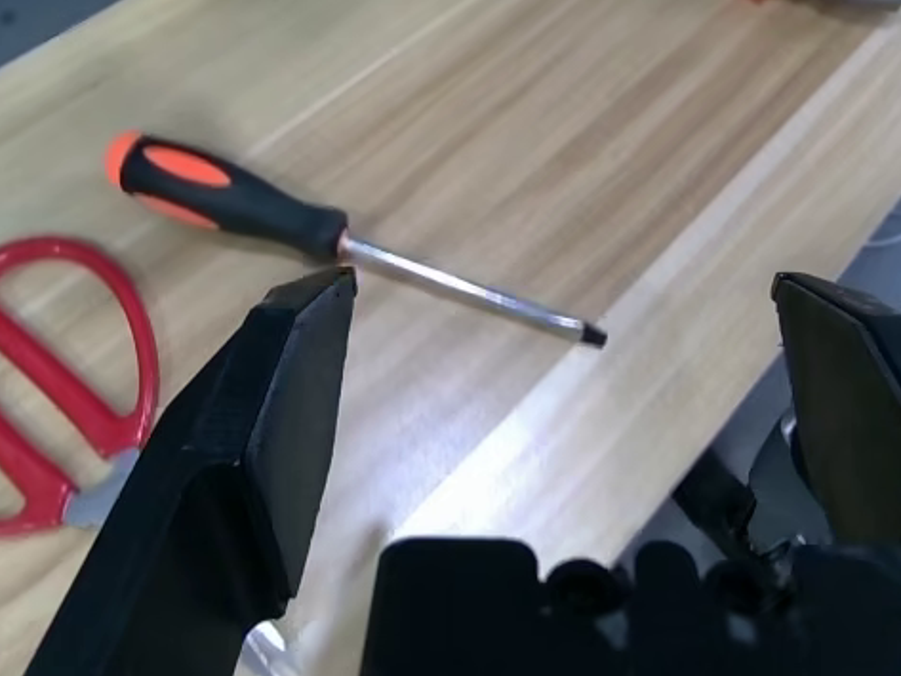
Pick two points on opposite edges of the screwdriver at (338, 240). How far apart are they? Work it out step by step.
Real span: about 18.0 cm
Opposite edges: (106, 153), (604, 340)
Apparent span = sqrt((604 - 106)^2 + (340 - 153)^2) = 532 px
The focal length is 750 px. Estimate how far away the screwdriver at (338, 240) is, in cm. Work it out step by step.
Depth = focal length * real span / apparent span = 750 * 18.0 / 532 = 25.4 cm
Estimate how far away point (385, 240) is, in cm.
26.7
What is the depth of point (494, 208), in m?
0.277
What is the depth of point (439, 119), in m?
0.294
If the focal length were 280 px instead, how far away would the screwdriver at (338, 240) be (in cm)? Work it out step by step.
Depth = focal length * real span / apparent span = 280 * 18.0 / 532 = 9.5 cm
